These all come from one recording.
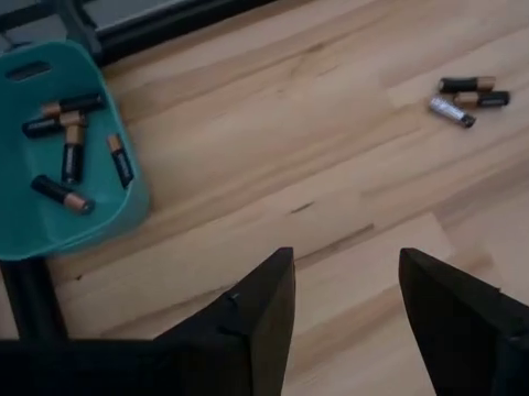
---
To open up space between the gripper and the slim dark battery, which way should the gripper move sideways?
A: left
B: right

B

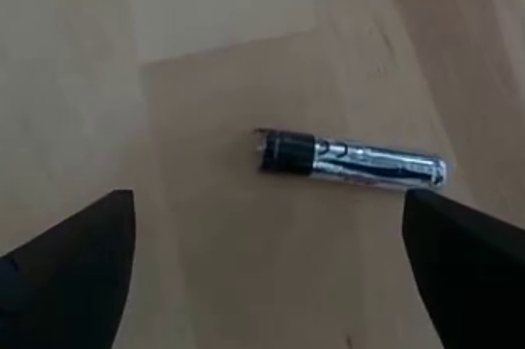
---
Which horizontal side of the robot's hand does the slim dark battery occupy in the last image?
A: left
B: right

B

